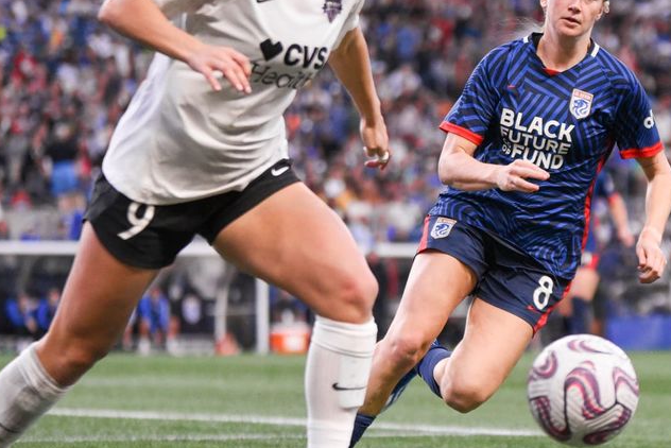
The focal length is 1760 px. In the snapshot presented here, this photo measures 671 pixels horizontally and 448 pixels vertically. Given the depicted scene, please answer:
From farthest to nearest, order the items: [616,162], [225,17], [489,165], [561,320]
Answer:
[616,162] → [561,320] → [489,165] → [225,17]

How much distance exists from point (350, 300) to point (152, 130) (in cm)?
80

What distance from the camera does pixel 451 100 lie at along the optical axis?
102 ft

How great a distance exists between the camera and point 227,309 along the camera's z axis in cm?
2448

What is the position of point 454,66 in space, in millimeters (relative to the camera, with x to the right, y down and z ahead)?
(2135, -2818, 31281)

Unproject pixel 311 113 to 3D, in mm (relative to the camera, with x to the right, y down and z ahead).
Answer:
(-391, -1819, 28770)

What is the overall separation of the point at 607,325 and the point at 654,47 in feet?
32.6

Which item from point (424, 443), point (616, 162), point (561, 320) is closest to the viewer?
point (424, 443)

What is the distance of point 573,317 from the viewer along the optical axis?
64.0 ft

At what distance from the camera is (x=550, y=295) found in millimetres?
7041

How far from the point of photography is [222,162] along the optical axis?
5.26 m

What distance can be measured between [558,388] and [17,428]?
2161mm

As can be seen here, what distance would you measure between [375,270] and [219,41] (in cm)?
1893

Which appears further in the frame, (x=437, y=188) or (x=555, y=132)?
(x=437, y=188)

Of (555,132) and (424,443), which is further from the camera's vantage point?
(424,443)

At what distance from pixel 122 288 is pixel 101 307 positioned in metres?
0.09

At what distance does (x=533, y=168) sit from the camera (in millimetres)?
6338

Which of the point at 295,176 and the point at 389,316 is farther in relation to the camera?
the point at 389,316

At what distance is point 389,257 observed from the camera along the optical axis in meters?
24.6

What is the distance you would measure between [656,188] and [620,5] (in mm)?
28238

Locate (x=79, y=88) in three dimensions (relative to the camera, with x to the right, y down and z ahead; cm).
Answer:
(-396, -209, 2723)

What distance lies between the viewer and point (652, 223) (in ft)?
22.0

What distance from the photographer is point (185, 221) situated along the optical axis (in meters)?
5.31
